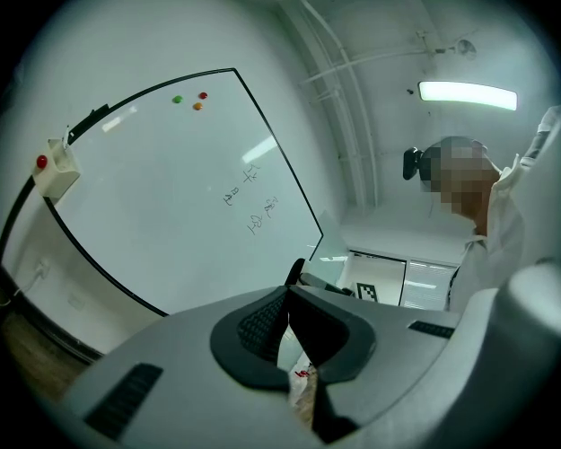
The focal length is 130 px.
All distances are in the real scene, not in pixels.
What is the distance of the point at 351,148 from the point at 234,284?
2.19 metres

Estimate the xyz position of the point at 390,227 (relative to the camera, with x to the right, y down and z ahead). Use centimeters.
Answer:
(181.6, 6.2, 187.4)

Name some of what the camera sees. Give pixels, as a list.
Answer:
- whiteboard [147,202]

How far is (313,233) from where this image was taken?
3.059ft

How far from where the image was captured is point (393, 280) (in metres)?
1.51

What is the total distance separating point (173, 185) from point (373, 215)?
273.3 cm

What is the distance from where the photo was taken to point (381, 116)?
4.226 feet

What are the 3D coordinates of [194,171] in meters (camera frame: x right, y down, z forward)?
(-0.293, -0.179, 0.397)

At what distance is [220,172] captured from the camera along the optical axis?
462 millimetres

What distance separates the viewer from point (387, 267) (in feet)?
5.47

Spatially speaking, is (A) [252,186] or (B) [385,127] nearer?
(A) [252,186]

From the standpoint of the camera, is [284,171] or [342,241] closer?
[284,171]

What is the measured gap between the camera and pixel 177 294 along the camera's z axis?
0.38 meters

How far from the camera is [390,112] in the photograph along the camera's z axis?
1.19 meters

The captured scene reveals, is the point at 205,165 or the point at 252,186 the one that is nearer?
the point at 205,165

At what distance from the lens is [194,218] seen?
1.358 ft

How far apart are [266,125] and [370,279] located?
2.28 meters

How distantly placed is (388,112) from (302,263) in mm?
2323
